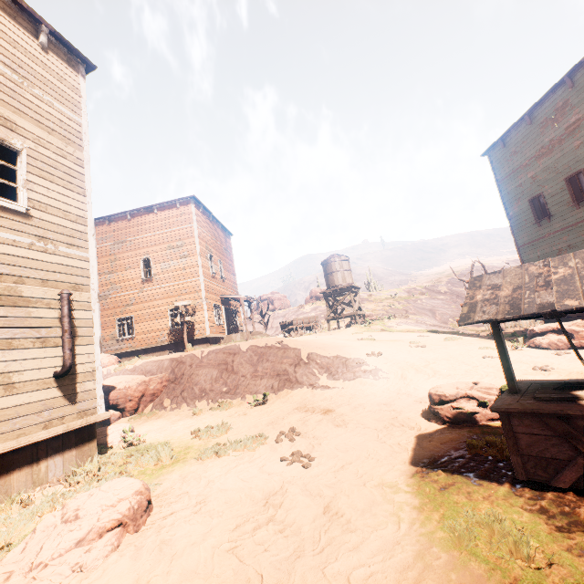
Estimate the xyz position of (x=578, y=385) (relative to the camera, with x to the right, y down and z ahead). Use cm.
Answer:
(322, 105, 328)

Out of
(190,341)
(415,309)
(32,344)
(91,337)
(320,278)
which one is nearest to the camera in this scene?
(32,344)

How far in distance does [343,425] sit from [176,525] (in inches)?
146

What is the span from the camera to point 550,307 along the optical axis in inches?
111

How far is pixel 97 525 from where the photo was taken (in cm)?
339

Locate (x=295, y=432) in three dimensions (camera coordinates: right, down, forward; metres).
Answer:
(0.07, 2.99, 6.18)

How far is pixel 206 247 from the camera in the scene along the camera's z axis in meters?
22.3

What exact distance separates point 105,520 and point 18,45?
409 inches

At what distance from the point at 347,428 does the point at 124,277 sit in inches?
809

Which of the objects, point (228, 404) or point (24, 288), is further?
point (228, 404)

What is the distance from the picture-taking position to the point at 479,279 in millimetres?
3924

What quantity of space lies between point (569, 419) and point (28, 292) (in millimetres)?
9006

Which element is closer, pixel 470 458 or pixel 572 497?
pixel 572 497

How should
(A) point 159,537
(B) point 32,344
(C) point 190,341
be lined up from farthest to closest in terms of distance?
(C) point 190,341 → (B) point 32,344 → (A) point 159,537

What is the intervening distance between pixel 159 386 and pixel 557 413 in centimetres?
1318

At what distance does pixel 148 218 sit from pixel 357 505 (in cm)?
2298

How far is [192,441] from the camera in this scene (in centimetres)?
709

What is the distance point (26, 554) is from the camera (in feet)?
10.5

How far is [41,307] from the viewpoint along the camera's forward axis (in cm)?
632

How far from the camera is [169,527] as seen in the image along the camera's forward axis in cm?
351

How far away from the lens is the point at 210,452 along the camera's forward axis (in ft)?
19.2

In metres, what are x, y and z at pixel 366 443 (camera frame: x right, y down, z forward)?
(1.30, 2.64, 5.10)

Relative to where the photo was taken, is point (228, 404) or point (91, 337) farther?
point (228, 404)
